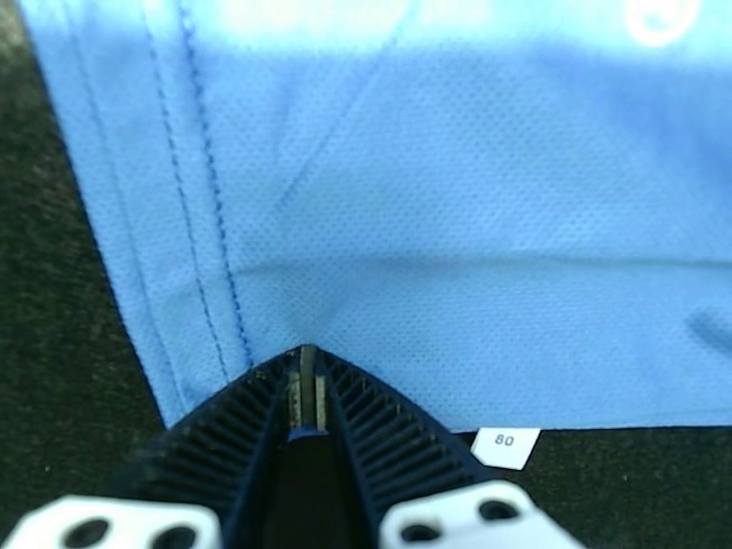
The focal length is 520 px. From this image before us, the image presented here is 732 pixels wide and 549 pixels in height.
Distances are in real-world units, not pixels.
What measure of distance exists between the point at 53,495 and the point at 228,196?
104mm

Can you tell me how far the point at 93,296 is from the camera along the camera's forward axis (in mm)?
123

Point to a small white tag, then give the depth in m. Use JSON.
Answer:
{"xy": [503, 444], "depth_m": 0.142}

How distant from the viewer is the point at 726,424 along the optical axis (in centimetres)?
14.3

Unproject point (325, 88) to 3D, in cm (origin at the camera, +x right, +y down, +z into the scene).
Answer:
(-0.8, -3.7, 10.5)

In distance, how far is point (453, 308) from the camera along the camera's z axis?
0.408 ft

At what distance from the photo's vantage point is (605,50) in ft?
0.351

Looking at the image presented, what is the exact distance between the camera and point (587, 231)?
11.7cm

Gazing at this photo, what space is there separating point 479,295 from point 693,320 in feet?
0.184

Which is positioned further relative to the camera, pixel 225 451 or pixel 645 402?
pixel 645 402

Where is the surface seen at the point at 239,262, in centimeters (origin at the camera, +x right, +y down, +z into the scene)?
(-2.8, -0.2, 11.6)

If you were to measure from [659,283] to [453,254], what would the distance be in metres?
0.053

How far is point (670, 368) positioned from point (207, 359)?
4.64 inches

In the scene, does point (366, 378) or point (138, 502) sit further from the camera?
point (366, 378)

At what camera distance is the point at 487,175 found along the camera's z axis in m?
0.112

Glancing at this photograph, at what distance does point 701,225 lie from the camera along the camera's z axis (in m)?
0.119

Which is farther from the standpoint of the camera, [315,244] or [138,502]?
[315,244]

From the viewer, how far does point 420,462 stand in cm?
8.7
